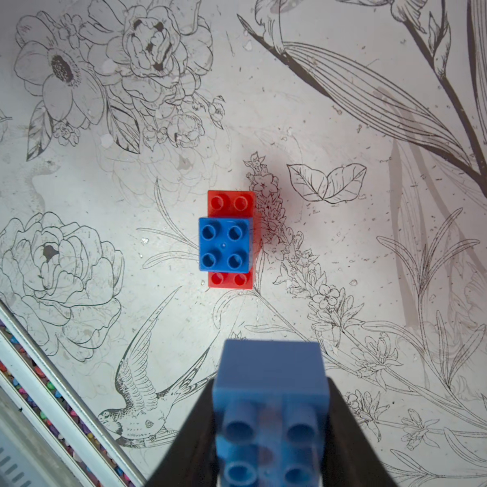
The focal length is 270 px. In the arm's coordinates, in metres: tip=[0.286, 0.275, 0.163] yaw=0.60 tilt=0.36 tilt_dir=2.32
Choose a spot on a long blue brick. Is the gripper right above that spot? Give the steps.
Long blue brick: at (272, 370)
Spot straight below the gripper: (271, 395)
Offset right in the image ≈ 0.000 m
Offset up in the image ≈ 0.017 m
Image right, in the arm's axes = (cos(yaw), sin(yaw)) = (cos(0.60), sin(0.60)) = (0.825, 0.565)
Image up, in the arm's axes = (-sin(yaw), cos(yaw)) = (-0.565, 0.825)
Move = offset right × image right + offset up × image up = 0.000 × (0.825, 0.565) + 0.017 × (-0.565, 0.825) = (-0.010, 0.014) m
Goal = tip + move = (0.286, 0.275) + (-0.010, 0.014) = (0.276, 0.289) m
Distance to move = √((-0.010)² + 0.014²) = 0.017 m
Lined up (within 0.02 m)? 0.017 < 0.02, so yes
